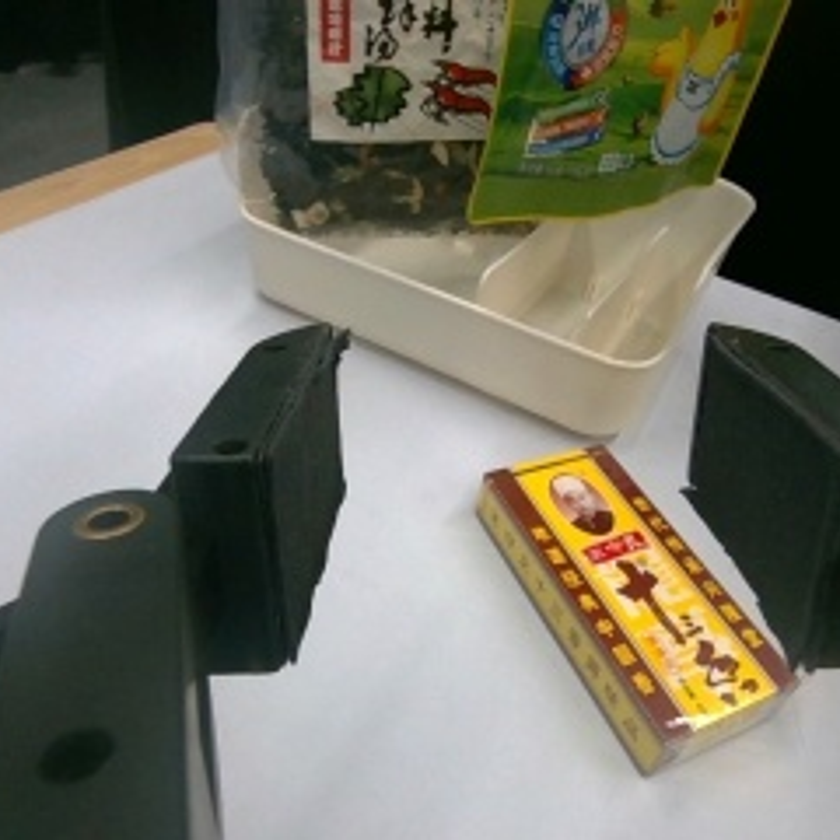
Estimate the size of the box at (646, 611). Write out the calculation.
Physical size ≈ 12.0 cm
Edge pixels: (550, 459), (726, 738)
Apparent size = √((726 - 550)² + (738 - 459)²) = 330 px
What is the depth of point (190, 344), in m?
0.368
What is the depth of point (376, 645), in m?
0.260
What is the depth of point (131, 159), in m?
0.529
